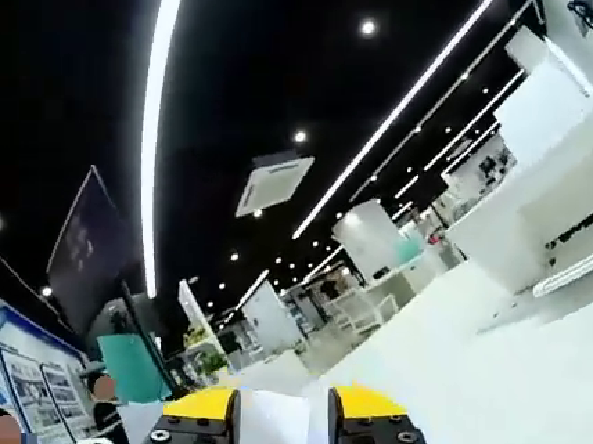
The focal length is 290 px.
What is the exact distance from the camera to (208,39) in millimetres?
1940

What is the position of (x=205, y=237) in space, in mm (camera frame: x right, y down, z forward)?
(-1394, 218, 4352)

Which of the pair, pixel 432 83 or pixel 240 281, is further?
pixel 240 281

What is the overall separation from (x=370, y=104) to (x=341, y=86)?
2.602ft

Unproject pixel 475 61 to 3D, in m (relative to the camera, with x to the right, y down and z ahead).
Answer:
(3.118, -2.917, 3.832)

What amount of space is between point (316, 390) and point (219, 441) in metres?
0.586

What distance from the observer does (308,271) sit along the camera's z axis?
5266 millimetres

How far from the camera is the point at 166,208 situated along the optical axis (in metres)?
3.330

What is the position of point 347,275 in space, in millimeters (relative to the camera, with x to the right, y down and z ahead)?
(904, 950, 5089)

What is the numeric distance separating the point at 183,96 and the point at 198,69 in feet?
0.921

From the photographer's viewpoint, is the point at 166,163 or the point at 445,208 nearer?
the point at 166,163

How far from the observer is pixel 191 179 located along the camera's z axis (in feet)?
10.532

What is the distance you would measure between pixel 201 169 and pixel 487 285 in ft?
10.340

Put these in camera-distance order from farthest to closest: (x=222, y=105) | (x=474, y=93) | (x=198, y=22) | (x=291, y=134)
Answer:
(x=474, y=93)
(x=291, y=134)
(x=222, y=105)
(x=198, y=22)

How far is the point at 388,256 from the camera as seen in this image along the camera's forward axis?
5.202 m

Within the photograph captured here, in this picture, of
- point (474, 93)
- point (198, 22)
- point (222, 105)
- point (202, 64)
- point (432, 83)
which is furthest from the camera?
point (474, 93)

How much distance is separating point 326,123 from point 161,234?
2.667 meters

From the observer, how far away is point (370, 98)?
3.793 m

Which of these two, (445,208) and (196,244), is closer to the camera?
(445,208)

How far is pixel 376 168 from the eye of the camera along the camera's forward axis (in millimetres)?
5535

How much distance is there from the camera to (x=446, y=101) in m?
4.760

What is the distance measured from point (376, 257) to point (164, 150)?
402.4 cm

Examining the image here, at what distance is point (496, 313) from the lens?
0.337 m
